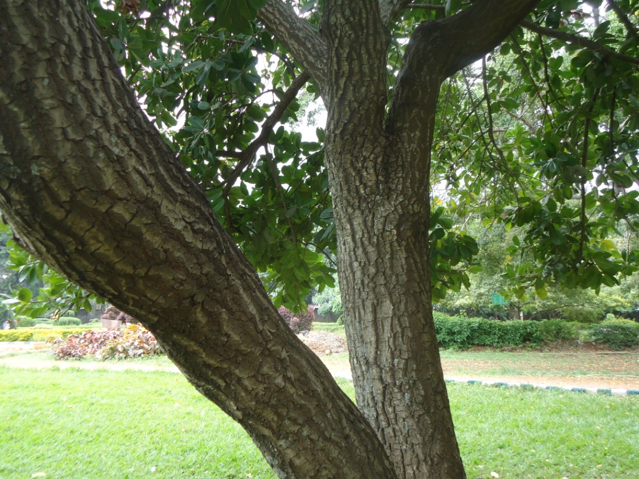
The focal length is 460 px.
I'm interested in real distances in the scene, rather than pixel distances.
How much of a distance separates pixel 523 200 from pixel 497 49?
2.42 meters

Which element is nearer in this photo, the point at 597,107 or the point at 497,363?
the point at 597,107

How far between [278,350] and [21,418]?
729cm

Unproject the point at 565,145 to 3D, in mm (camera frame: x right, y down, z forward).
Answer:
(1478, -564, 2783)

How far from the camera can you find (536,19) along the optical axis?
291 cm

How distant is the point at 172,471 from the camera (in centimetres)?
495

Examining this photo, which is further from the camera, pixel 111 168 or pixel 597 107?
pixel 597 107

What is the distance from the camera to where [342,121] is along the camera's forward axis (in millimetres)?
1851

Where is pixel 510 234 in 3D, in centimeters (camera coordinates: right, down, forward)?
(471, -13, 1146)

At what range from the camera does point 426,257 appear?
1.83 m

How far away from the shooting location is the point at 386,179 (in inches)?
70.7

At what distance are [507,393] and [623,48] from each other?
6.88m

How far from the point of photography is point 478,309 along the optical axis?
17.5m

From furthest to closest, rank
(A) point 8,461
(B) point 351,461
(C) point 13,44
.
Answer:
(A) point 8,461 > (B) point 351,461 > (C) point 13,44

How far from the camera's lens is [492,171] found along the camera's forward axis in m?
4.21

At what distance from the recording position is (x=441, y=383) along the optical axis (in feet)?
5.69

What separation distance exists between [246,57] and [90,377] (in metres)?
8.97

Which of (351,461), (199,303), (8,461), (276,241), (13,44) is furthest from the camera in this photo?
(8,461)

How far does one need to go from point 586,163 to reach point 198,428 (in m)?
5.76

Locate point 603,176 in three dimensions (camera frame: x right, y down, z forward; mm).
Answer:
(1653, -368, 2695)

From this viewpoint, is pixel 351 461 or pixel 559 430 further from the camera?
pixel 559 430

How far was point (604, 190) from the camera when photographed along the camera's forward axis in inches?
123

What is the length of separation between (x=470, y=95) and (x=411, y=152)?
2.63m
